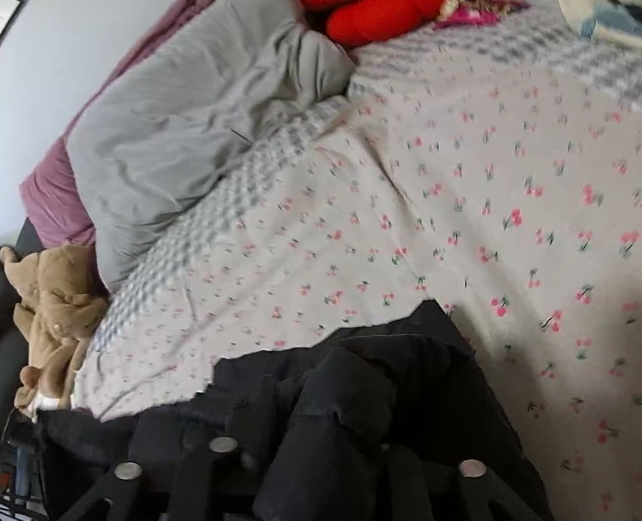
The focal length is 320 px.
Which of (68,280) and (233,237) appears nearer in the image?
(233,237)

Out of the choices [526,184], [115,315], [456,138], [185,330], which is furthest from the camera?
[115,315]

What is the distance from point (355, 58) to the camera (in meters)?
0.598

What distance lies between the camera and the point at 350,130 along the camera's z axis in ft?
1.317

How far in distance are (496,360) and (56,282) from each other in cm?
91.6

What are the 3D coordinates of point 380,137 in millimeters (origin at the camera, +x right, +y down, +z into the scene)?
(74, -155, 368)

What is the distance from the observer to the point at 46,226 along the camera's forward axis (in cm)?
81.9

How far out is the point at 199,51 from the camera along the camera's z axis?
0.604 m

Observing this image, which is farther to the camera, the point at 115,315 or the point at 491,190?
the point at 115,315

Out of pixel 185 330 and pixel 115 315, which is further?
pixel 115 315

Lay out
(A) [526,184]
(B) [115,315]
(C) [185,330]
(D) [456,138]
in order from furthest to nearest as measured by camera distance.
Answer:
(B) [115,315] > (C) [185,330] > (D) [456,138] > (A) [526,184]

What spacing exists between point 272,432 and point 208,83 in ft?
2.501

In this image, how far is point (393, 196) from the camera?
0.296m

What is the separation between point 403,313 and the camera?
0.721 feet

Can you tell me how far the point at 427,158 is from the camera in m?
0.291

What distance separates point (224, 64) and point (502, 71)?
59.9 centimetres

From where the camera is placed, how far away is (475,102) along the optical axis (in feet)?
0.906

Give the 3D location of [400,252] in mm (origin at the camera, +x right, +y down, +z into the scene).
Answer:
(65, -8, 255)

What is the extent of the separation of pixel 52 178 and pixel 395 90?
103.7 centimetres

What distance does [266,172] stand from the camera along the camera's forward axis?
1.570ft

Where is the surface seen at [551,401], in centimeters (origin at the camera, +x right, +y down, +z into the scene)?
(13.1, 7.2, 12.8)

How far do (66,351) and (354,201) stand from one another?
2.794 ft

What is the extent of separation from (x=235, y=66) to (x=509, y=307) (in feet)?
2.372
